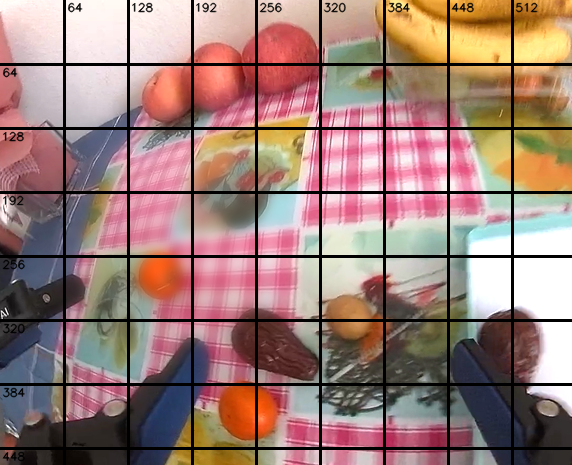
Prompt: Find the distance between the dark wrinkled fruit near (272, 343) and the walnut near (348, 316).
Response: 43 mm

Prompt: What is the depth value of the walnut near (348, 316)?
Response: 160 mm

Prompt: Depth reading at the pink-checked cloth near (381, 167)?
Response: 214 mm

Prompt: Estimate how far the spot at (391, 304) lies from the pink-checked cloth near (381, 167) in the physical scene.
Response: 97 mm

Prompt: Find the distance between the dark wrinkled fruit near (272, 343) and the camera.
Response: 165 mm

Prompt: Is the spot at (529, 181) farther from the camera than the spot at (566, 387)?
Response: yes

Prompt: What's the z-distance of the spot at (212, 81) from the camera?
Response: 301 mm

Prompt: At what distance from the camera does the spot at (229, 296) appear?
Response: 220 mm

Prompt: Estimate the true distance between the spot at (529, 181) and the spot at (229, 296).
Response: 222 mm

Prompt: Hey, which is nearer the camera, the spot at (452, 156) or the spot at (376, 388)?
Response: the spot at (376, 388)

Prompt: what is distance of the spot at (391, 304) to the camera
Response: 174 mm

